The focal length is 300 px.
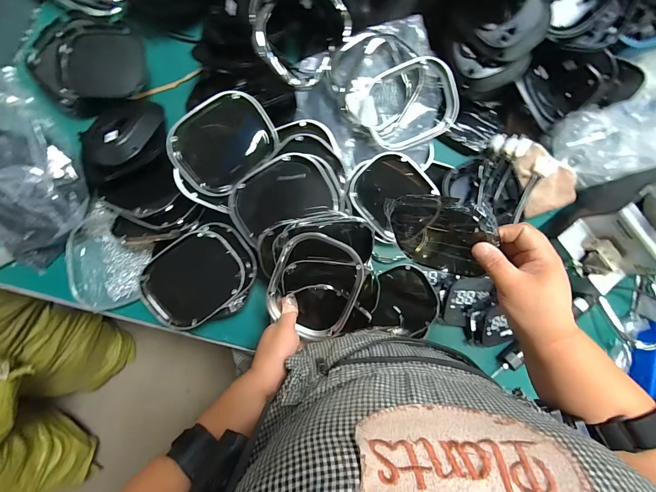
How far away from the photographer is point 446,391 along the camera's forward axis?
0.809 ft

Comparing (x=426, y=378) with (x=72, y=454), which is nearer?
(x=426, y=378)

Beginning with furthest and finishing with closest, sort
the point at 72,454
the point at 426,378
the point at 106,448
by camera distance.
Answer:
the point at 106,448
the point at 72,454
the point at 426,378

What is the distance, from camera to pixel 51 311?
837 millimetres

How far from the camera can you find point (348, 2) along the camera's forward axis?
0.438 metres

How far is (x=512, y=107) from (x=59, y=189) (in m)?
0.734

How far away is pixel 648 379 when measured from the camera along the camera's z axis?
0.550m

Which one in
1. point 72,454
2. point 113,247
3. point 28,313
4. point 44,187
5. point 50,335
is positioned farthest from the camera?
point 72,454

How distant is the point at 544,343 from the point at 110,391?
1.547 m

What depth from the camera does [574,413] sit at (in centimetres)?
28.0

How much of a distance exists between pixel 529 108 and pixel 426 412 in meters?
0.525

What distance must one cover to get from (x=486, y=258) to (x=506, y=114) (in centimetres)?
40.4

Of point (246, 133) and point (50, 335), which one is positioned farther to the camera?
point (50, 335)

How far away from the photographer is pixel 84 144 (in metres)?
0.465

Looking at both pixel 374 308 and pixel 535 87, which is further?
pixel 535 87

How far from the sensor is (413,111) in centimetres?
51.5

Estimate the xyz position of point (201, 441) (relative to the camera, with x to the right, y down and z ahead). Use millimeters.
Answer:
(-126, 195, 304)

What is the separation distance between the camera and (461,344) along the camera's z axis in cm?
56.5

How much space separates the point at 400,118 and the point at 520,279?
13.38 inches

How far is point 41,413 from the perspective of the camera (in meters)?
0.995

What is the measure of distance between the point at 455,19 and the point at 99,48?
588 mm

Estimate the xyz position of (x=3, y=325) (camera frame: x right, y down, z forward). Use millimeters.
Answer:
(-773, 189, 724)

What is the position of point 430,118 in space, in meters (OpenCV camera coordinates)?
(0.175, -0.217, 0.517)
